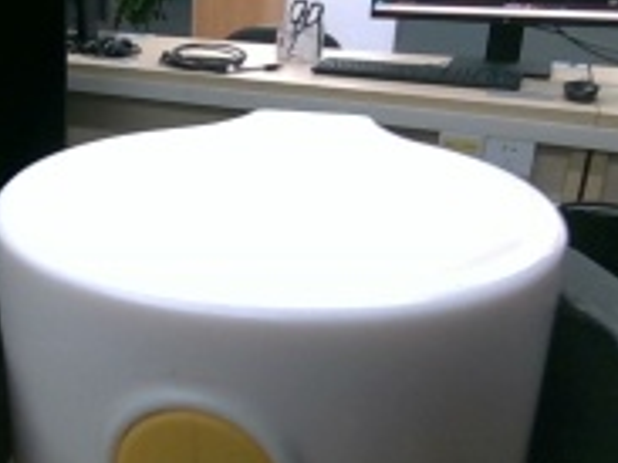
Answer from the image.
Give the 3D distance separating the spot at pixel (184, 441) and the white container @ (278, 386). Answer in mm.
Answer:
9 millimeters.
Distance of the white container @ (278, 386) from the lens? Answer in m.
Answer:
0.059 meters.
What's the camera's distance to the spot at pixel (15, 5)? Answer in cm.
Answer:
133.6 centimeters.
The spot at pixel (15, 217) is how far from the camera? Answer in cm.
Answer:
7.3 centimeters.
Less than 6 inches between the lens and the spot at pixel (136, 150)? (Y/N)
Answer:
Y.
